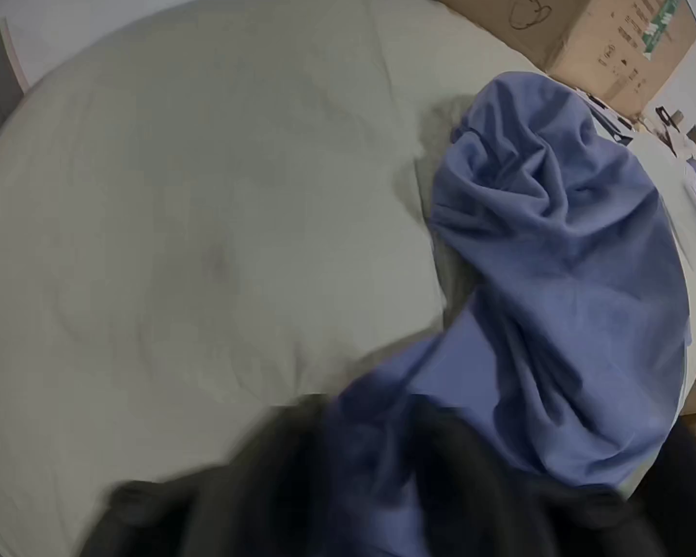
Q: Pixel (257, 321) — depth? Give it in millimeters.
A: 118mm
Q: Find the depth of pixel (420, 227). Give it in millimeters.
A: 146mm
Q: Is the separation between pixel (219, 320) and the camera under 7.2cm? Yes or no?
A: no
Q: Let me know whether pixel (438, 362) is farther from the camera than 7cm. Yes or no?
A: yes
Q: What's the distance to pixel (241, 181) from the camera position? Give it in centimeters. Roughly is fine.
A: 15cm
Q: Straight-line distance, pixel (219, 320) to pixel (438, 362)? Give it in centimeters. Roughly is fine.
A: 10cm
